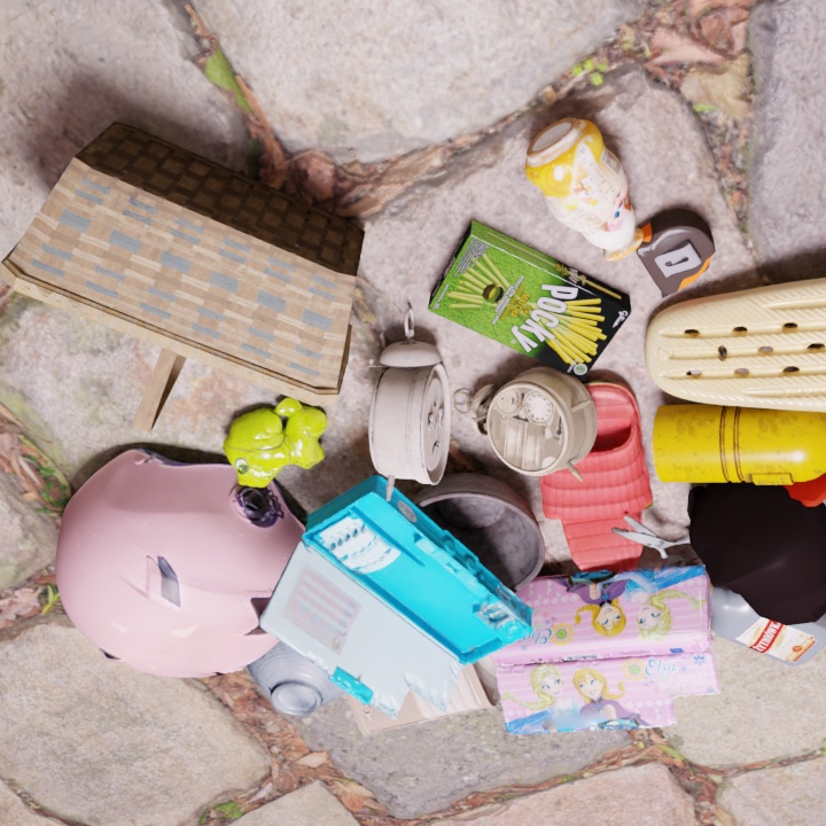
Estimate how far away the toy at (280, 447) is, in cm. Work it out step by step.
Opposite edges: (228, 460), (327, 418)
Physical span across the view ≈ 9.8 cm
Span in the image = √((327 − 228)² + (460 − 418)²) = 108 px
Focal length ≈ 1050 px
Depth = focal length × physical span ÷ span in the image = 1050 × 9.8 ÷ 108 = 95.3 cm
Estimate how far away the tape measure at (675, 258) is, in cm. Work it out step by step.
Opposite edges: (655, 214), (696, 280)
Physical span across the view ≈ 6.1 cm
Span in the image = √((696 − 655)² + (280 − 214)²) = 78 px
Depth = focal length × physical span ÷ span in the image = 1050 × 6.1 ÷ 78 = 82.1 cm
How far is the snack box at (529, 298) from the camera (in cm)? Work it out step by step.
Opposite edges: (448, 263), (608, 342)
Physical span across the view ≈ 14.8 cm
Span in the image = √((608 − 448)² + (342 − 263)²) = 178 px
Depth = focal length × physical span ÷ span in the image = 1050 × 14.8 ÷ 178 = 87.3 cm
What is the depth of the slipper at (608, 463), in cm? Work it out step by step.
Opposite edges: (586, 381), (615, 571)
Physical span across the view ≈ 17.9 cm
Span in the image = √((615 − 586)² + (571 − 381)²) = 192 px
Depth = focal length × physical span ÷ span in the image = 1050 × 17.9 ÷ 192 = 97.9 cm
